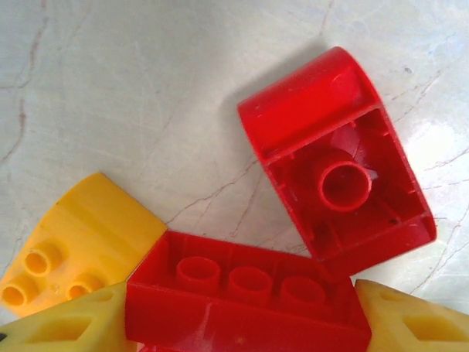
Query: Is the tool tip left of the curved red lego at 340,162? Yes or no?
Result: yes
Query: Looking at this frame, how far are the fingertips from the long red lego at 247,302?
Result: 19 millimeters
